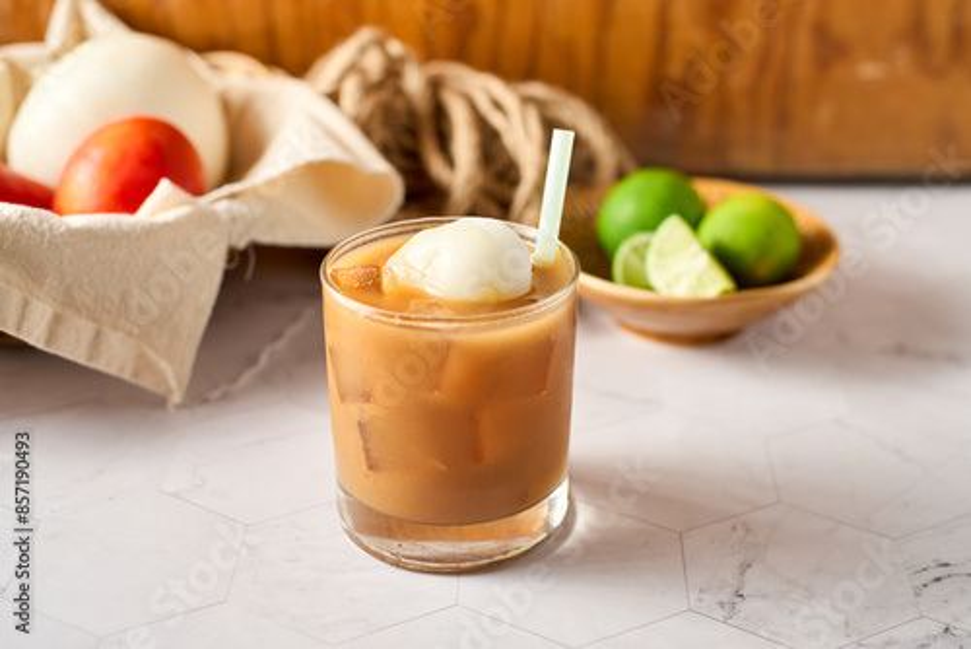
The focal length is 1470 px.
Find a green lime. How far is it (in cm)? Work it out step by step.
Position in the image: (645, 204)
Endpoints: (597, 226), (692, 187)
Apparent size = √((692 - 597)² + (226 - 187)²) = 103 px
True size ≈ 4.9 cm
Depth = focal length · true size / apparent size = 1470 · 4.9 / 103 = 69.9 cm
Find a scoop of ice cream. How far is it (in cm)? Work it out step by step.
Position in the image: (465, 261)
Endpoints: (389, 261), (531, 263)
Apparent size = √((531 - 389)² + (263 - 261)²) = 142 px
True size ≈ 5.0 cm
Depth = focal length · true size / apparent size = 1470 · 5.0 / 142 = 51.8 cm
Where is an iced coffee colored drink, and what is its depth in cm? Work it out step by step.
Position in the image: (449, 399)
Endpoints: (430, 220), (465, 566)
Apparent size = √((465 - 430)² + (566 - 220)²) = 348 px
True size ≈ 12.3 cm
Depth = focal length · true size / apparent size = 1470 · 12.3 / 348 = 52.0 cm
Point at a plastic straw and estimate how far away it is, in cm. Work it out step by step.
Position in the image: (554, 197)
Endpoints: (540, 267), (564, 131)
Apparent size = √((564 - 540)² + (267 - 131)²) = 138 px
True size ≈ 5.0 cm
Depth = focal length · true size / apparent size = 1470 · 5.0 / 138 = 53.3 cm
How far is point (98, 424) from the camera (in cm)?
62.2
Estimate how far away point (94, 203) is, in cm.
63.0
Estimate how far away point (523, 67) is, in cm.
83.8
